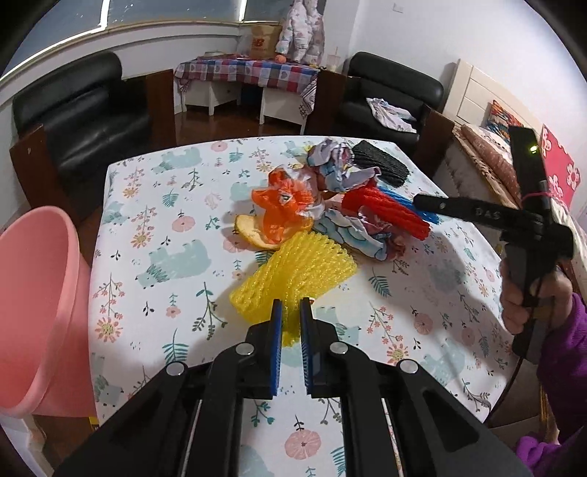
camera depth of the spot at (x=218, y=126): 1.52 meters
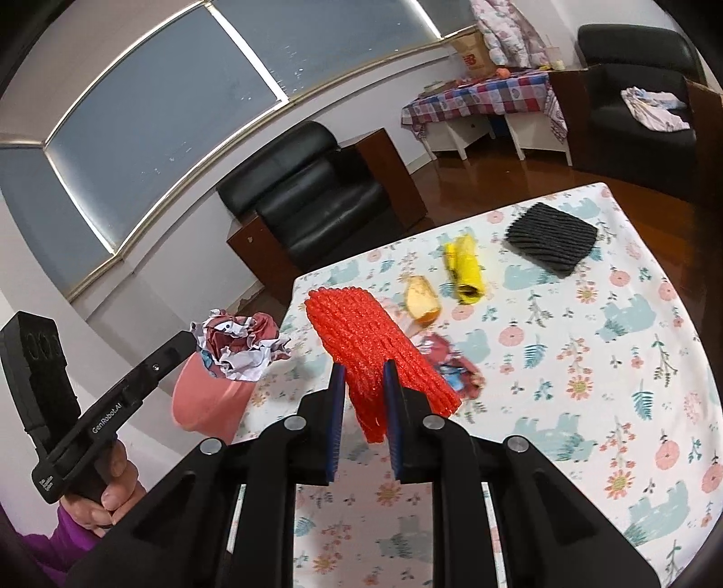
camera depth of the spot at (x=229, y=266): 1.84 meters
